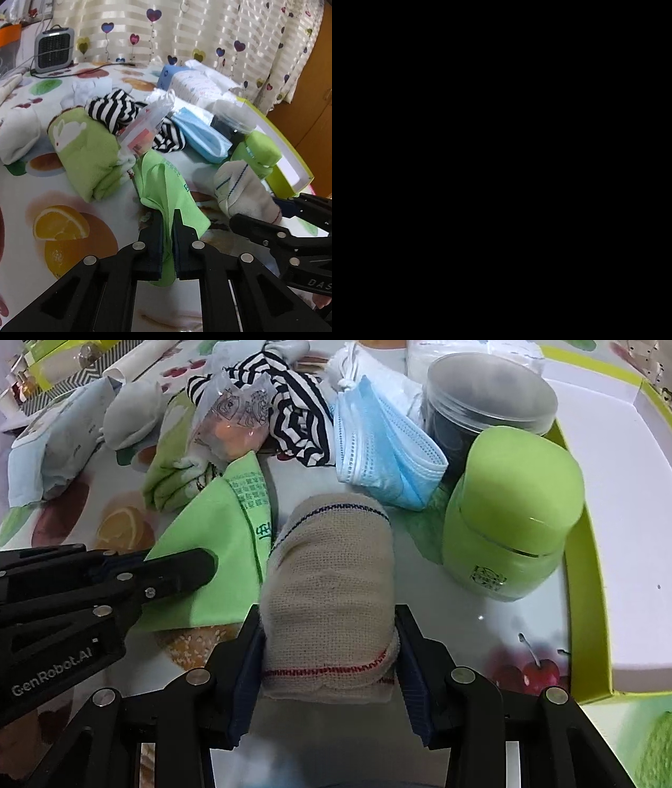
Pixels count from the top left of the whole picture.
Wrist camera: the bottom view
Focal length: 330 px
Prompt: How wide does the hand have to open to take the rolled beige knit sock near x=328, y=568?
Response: About 4.4 cm across.

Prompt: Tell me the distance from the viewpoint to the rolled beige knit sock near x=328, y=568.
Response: Around 10.1 cm.

